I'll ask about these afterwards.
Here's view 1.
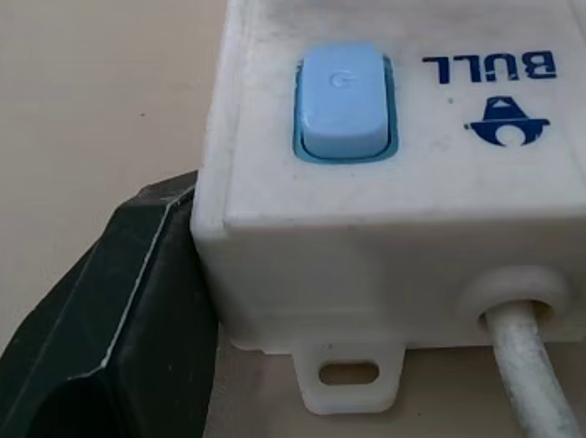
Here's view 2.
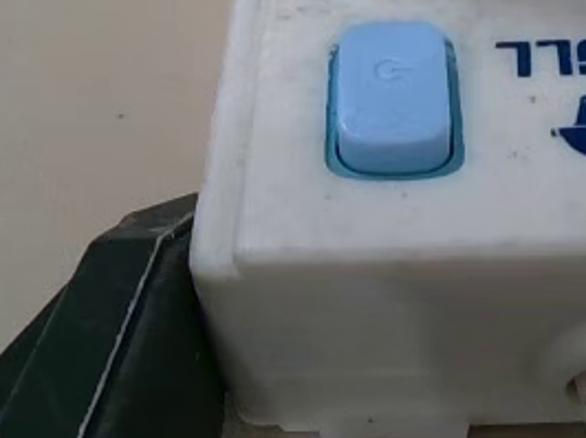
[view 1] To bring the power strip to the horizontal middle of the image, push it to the left.
